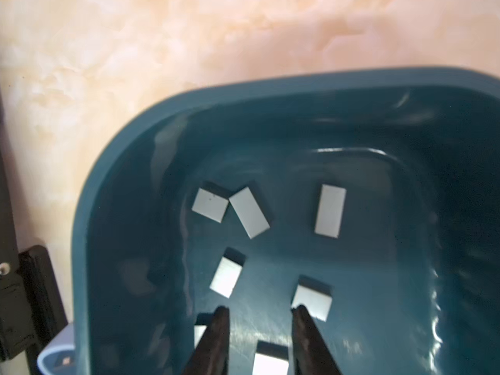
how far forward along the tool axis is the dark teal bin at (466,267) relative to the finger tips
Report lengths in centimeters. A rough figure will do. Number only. 3
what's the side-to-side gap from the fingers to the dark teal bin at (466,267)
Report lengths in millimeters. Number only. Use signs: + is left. -105
